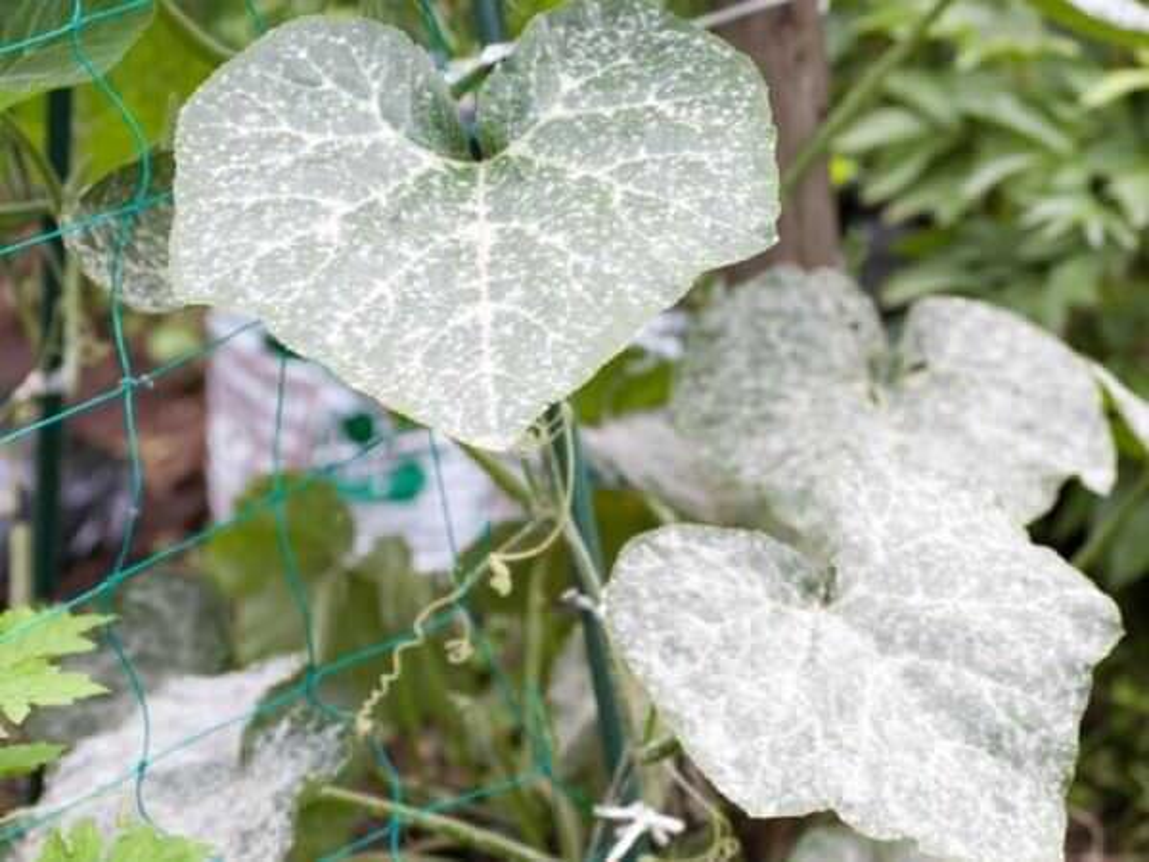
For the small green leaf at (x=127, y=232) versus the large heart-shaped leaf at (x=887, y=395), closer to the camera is the small green leaf.
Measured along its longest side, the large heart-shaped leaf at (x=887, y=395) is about 0.21 m.
